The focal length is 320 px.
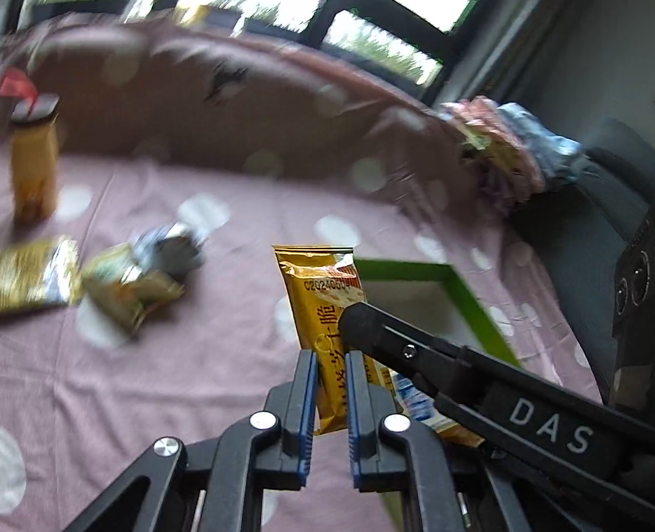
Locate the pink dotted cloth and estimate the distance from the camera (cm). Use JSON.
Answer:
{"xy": [104, 408], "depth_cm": 17.8}

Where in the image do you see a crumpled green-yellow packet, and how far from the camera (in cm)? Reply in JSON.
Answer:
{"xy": [128, 289], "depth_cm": 23.3}

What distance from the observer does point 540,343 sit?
0.524m

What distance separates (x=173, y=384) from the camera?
0.725 ft

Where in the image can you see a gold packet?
(25, 286)

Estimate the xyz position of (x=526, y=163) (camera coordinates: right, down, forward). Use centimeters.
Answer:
(50.2, -26.8, 66.2)

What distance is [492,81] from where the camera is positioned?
1035mm

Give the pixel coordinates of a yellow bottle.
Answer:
[33, 171]

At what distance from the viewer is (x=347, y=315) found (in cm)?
12.9

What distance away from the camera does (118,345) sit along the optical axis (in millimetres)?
220

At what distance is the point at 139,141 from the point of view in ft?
1.408

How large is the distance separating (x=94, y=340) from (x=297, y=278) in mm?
207

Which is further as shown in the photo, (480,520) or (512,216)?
(512,216)

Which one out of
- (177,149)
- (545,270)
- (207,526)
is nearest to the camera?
(207,526)

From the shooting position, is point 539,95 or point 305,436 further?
point 539,95

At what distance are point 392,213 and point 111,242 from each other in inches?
18.37

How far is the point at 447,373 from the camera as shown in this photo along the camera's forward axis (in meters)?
0.071

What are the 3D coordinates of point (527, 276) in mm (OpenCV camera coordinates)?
(502, 22, 685)

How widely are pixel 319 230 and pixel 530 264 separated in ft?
1.918

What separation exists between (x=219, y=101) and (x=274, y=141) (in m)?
0.124

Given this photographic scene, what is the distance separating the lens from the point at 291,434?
7.3 cm
